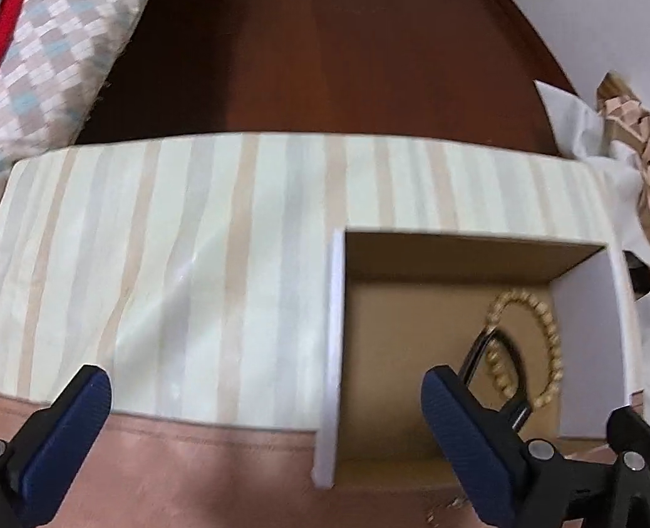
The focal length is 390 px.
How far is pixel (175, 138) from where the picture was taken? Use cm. 28.1 cm
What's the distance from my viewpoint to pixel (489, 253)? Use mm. 207 mm
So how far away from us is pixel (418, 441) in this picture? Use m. 0.217 m
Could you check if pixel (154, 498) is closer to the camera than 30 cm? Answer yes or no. Yes
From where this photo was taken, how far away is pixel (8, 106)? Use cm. 26.5 cm
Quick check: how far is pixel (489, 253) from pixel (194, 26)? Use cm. 115.2 cm
